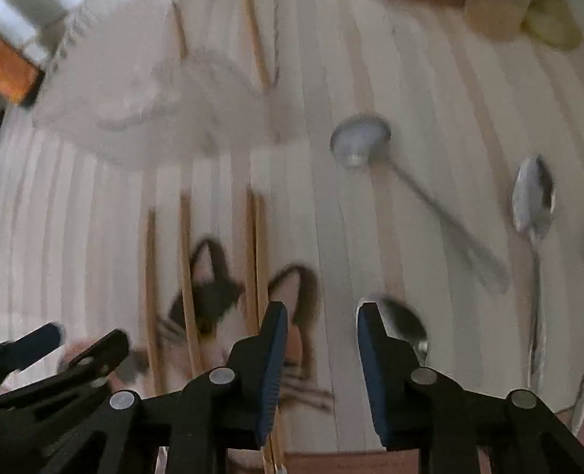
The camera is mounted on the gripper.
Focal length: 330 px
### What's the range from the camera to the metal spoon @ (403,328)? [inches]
7.2 inches.

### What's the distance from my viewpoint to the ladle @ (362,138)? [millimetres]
215 millimetres.

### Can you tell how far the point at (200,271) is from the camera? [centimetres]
22.5 centimetres.

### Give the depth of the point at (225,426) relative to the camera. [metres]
0.064 metres.

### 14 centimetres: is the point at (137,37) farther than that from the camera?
Yes.

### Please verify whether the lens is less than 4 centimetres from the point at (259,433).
No.

